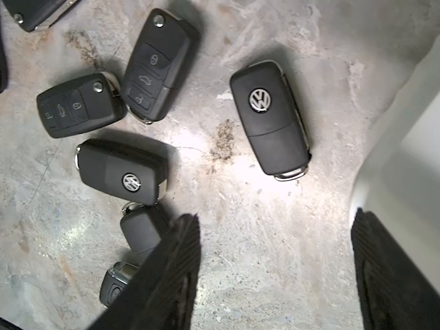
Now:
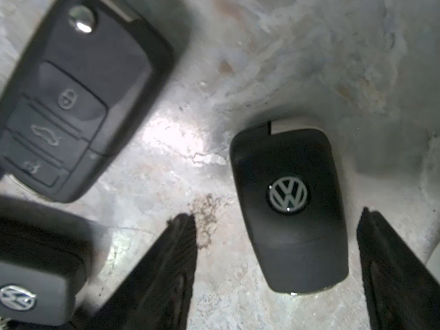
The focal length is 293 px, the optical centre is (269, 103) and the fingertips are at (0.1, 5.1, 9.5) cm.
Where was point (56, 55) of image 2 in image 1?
[148, 39]
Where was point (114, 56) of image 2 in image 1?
[172, 35]
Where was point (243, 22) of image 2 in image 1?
[232, 15]
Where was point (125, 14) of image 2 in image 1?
[176, 17]
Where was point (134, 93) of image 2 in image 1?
[182, 53]
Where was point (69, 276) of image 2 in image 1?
[156, 170]
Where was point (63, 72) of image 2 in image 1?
[151, 46]
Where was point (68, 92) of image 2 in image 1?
[154, 56]
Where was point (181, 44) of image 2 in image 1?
[203, 30]
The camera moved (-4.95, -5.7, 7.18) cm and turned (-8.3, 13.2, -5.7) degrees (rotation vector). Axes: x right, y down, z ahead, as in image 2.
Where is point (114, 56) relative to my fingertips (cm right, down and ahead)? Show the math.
In image 1: (172, 35)
Lens distortion: small, but non-square pixels can throw off triangulation
Depth by eye ≈ 8.4 cm
Right of the camera = (x - centre x) * depth / focal length = (114 - 269) * 8.4 / 293 = -4.4 cm
Down from the camera = (y - centre y) * depth / focal length = (56 - 103) * 8.4 / 293 = -1.3 cm
Offset = (right, down, depth) - fingertips = (-4.4, -1.3, 8.4) - (0.1, 5.1, 9.5) = (-4.5, -6.4, -1.1) cm
Is that point where the fingertips would close? no
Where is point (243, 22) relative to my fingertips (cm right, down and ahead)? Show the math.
In image 1: (232, 15)
Lens distortion: small
Corrected for the turn = (232, 15) rotated by (8.3, -13.2, 5.7) degrees = (168, -48)
Parallax in x = 168 - 243 = -75 px
Pixels from centre = 168 - 269 = -101 px
Depth = (focal length * move right - pixels from centre * move ahead) / parallax = (293 * (-4.95) - (-101) * 7.18) / (-75) = (-1450.35 - (-725.18)) / (-75) = -725.17 / (-75) = 9.7 cm
Right of the camera ≈ -0.9 cm
Down from the camera ≈ -2.5 cm
Offset = (right, down, depth) - fingertips = (-0.9, -2.5, 9.7) - (0.1, 5.1, 9.5) = (-1.0, -7.6, 0.2) cm
Is that point where the fingertips would close? no
